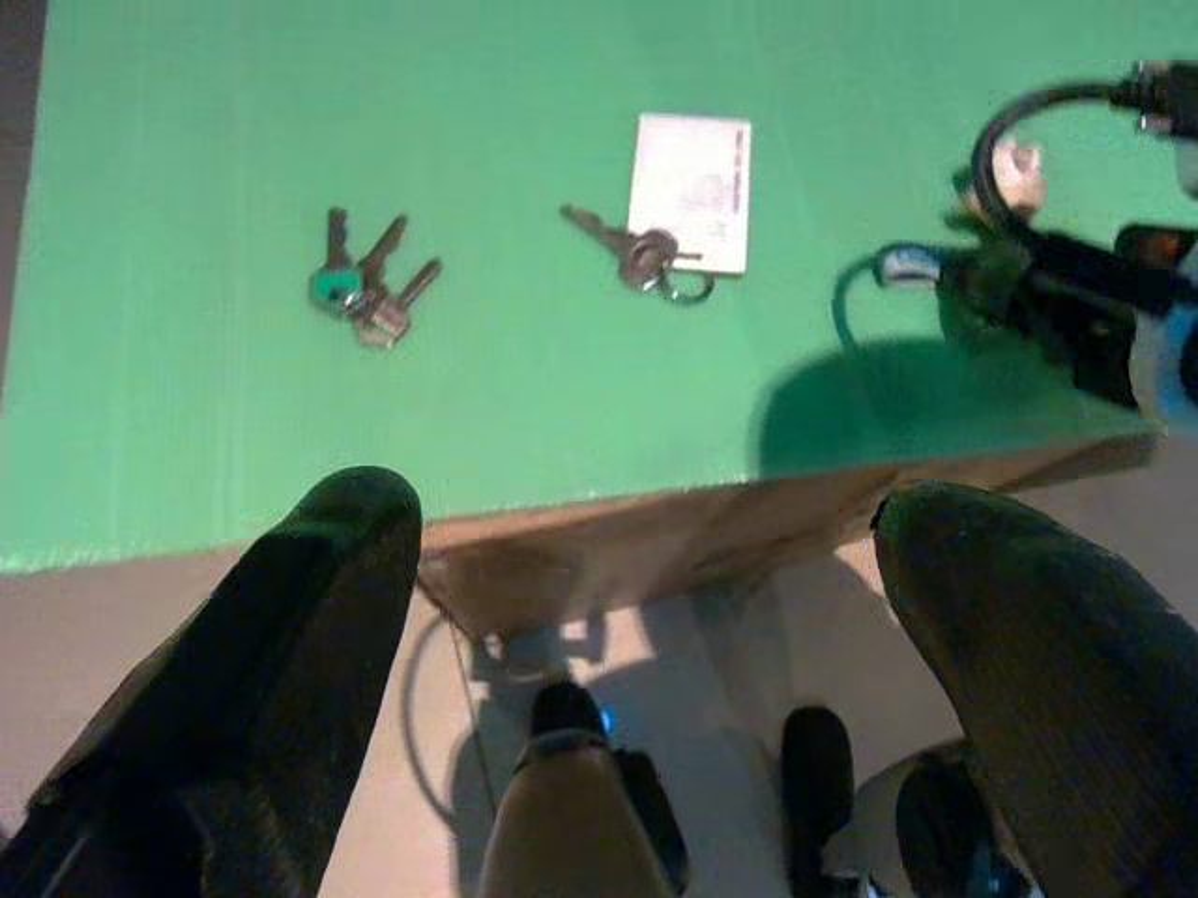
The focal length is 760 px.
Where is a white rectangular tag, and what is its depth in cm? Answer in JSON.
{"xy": [693, 158], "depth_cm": 32.7}
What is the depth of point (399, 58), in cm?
33.5
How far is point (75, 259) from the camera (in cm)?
29.2
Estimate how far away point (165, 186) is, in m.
0.305
